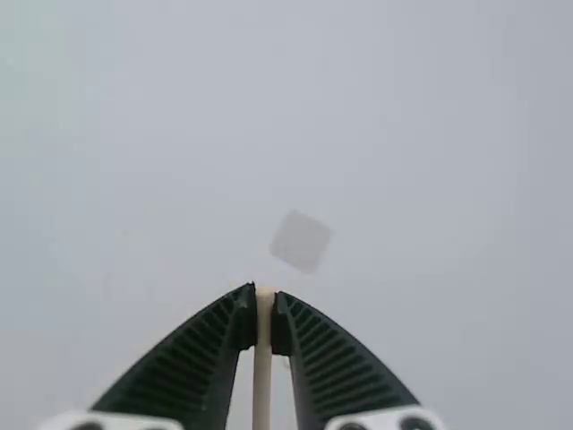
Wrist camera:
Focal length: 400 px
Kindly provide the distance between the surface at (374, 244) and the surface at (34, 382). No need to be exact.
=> 41 centimeters.
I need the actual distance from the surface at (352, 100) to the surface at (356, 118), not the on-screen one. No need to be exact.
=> 2 centimeters.
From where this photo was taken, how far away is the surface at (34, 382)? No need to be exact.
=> 45 centimeters.
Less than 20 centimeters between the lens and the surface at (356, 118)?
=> No.
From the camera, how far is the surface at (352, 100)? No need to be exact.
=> 48 centimeters.
